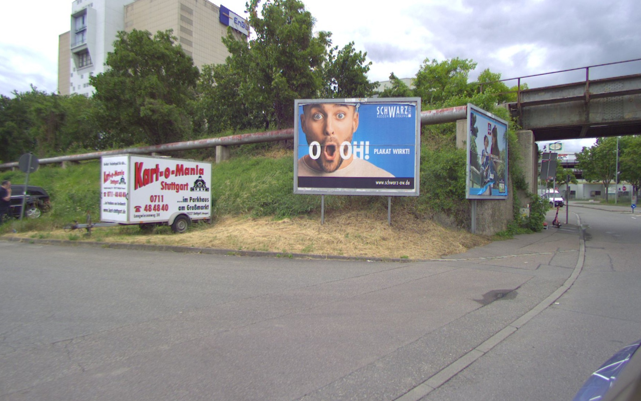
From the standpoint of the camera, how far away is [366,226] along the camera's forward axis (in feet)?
35.8

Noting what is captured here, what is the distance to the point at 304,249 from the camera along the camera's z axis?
8.70 m

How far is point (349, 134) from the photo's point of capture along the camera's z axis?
36.3 ft

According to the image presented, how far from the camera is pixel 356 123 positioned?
1101 cm

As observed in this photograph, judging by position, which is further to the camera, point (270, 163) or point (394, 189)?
point (270, 163)

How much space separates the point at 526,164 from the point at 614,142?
63.6 meters

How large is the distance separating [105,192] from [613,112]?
63.3ft

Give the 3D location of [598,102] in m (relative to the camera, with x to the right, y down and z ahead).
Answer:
(11.64, -3.94, 15.44)

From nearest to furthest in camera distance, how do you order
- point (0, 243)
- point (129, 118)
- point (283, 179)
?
point (0, 243) → point (283, 179) → point (129, 118)

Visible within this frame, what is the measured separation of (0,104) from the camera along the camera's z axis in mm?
43008

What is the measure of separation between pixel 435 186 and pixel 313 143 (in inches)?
163

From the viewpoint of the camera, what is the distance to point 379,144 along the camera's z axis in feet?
36.0

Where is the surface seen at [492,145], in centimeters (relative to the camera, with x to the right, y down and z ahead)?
(587, -182, 1257)

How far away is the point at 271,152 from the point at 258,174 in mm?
5177

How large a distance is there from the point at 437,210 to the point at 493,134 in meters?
3.53

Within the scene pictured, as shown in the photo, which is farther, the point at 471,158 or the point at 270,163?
the point at 270,163

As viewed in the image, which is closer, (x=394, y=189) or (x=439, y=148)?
(x=394, y=189)

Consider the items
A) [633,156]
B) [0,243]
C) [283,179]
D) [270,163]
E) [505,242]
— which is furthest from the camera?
[633,156]

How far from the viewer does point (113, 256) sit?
7.74 m

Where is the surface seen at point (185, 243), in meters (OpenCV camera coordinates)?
(-3.36, 1.02, 9.03)

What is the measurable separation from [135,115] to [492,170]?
22925mm

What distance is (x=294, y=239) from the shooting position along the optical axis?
943cm

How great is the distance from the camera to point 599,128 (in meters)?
18.6
